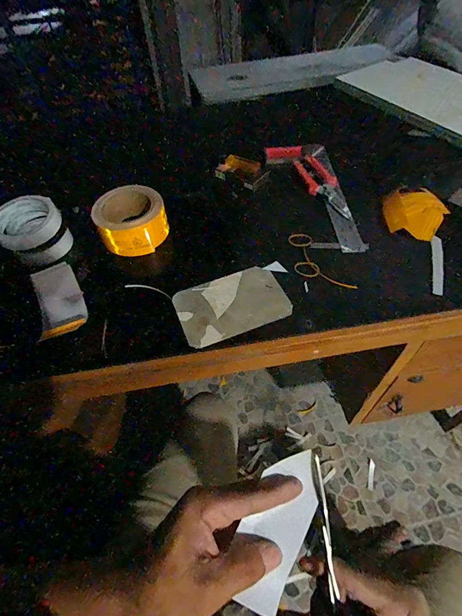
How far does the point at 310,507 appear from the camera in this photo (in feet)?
0.890

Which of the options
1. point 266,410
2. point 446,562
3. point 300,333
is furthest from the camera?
point 266,410

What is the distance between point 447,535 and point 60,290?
1135 millimetres

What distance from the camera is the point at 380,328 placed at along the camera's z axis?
442 millimetres

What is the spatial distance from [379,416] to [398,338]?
34.0 centimetres

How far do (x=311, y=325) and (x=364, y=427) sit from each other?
2.597 ft

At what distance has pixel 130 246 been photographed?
51.3cm

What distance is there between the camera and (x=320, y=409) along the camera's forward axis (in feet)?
3.692

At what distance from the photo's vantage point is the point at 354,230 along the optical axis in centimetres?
54.9

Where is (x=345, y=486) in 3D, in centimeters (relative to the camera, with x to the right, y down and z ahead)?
(34.0, 53.0, 99.5)

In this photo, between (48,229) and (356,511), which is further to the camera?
(356,511)

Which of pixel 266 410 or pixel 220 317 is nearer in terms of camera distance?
pixel 220 317

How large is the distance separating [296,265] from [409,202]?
0.213 meters

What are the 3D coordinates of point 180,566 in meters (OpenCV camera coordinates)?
(-0.036, 0.183, 0.238)

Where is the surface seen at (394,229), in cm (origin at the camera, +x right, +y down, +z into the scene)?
(26.1, -12.6, 53.7)

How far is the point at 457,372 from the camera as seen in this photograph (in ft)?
2.081

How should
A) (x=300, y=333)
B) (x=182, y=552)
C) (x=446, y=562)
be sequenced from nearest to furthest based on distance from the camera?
(x=182, y=552), (x=300, y=333), (x=446, y=562)

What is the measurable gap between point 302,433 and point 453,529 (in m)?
0.457

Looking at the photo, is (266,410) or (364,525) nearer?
(364,525)

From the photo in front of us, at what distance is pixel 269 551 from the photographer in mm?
259

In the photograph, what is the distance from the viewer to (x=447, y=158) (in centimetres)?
62.7

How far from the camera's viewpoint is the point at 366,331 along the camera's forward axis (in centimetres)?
44.4

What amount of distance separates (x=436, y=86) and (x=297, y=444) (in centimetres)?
102.5
